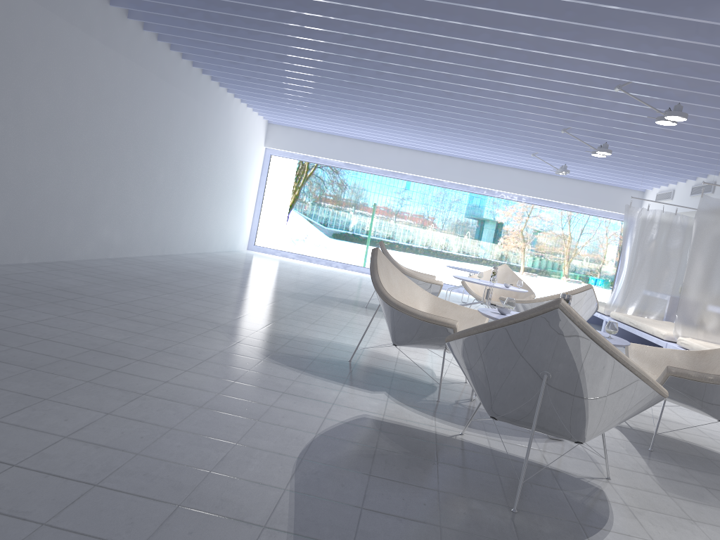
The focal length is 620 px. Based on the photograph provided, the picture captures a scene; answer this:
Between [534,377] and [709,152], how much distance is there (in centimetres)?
639

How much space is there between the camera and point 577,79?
546 cm

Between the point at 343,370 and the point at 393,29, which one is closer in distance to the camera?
the point at 343,370

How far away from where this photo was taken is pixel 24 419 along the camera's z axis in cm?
213

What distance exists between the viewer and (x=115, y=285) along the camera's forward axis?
5.18m

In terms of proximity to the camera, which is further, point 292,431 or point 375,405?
point 375,405

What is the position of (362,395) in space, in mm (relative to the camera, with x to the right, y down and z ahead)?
(13, 659, 3274)

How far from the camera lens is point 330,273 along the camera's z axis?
10.5m

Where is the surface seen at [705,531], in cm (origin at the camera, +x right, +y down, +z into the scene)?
(129, 98, 232)

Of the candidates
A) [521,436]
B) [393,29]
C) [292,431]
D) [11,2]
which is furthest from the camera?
[393,29]

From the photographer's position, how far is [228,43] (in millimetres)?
6479

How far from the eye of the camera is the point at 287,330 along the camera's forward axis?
4.68m

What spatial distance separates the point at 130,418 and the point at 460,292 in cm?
979

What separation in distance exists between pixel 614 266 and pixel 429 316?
10803mm

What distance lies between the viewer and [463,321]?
13.4 feet

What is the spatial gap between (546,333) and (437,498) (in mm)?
685

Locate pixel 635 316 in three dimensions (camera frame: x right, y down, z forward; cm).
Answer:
(356, 60, 805)

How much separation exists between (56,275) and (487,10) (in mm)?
3874

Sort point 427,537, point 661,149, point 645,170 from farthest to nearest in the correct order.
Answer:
point 645,170
point 661,149
point 427,537

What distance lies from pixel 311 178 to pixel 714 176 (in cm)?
782

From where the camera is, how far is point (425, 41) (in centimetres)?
524

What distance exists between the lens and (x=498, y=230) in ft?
43.3

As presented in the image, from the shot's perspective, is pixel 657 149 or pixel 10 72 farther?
pixel 657 149
